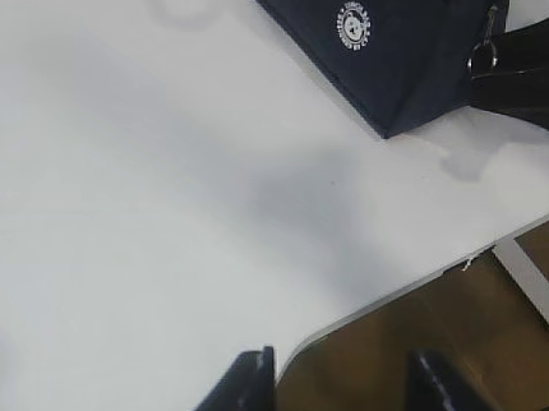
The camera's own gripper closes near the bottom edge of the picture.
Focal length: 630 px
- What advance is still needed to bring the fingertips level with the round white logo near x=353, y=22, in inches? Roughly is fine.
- 15 in
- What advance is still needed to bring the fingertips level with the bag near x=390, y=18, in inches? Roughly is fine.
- 14 in
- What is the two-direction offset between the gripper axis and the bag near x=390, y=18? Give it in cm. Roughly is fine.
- 4 cm right, 5 cm up
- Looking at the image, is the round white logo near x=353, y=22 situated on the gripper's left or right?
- Right
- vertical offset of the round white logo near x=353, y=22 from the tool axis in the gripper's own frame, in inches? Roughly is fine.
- 2 in up
